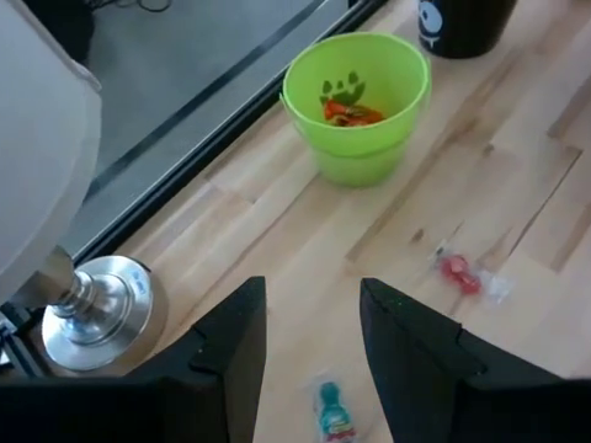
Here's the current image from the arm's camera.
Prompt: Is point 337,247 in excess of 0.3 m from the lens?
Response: yes

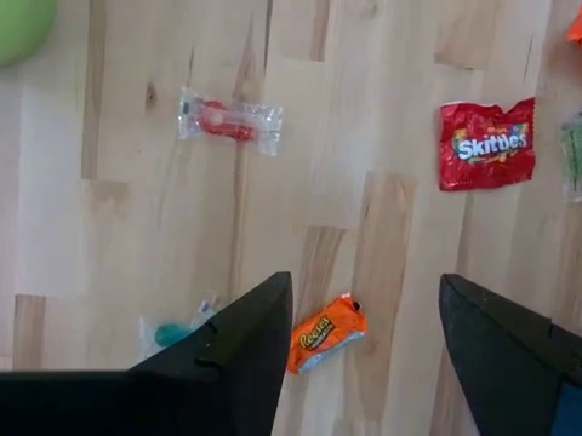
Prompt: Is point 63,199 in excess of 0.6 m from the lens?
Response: no

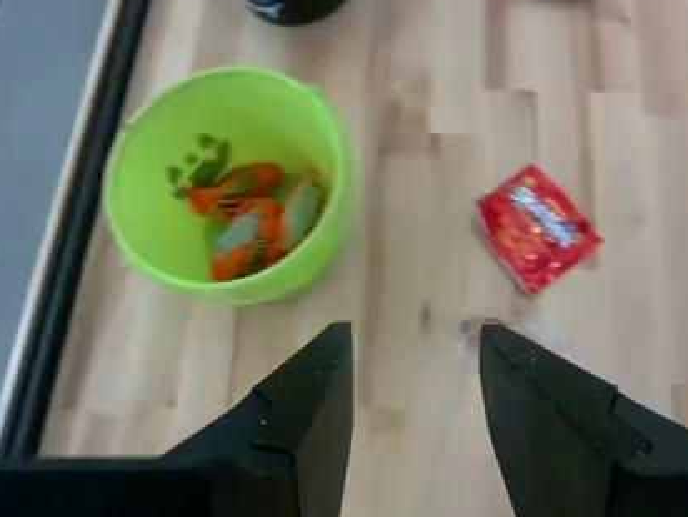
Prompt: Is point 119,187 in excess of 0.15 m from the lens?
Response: yes

